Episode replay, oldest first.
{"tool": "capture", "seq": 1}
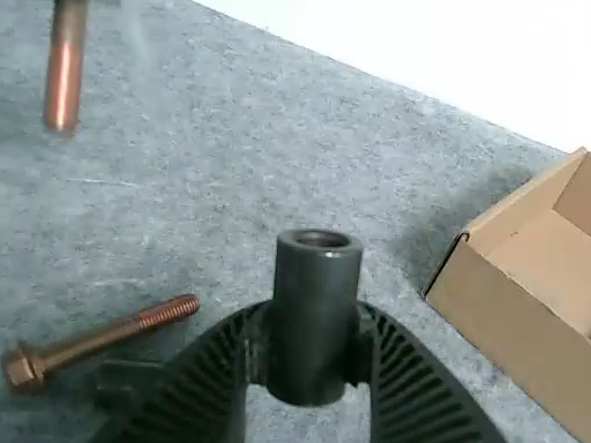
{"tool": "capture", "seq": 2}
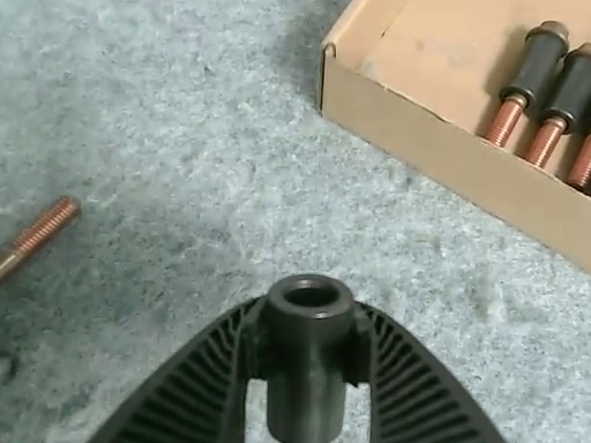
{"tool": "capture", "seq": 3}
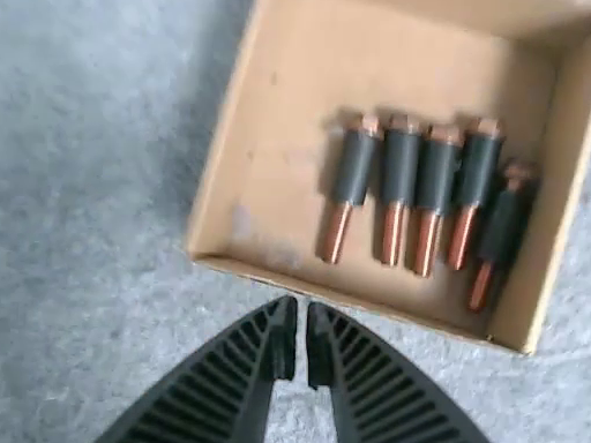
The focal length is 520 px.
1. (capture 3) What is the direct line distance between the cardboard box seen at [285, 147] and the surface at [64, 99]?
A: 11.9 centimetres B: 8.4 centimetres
A
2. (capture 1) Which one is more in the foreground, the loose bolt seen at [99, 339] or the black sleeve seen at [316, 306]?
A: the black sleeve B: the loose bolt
A
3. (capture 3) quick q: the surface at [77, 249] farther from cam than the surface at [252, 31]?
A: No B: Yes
B
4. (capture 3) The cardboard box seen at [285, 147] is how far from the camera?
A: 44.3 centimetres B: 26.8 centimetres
B
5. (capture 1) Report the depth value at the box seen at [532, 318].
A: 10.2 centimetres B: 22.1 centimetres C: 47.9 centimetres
B
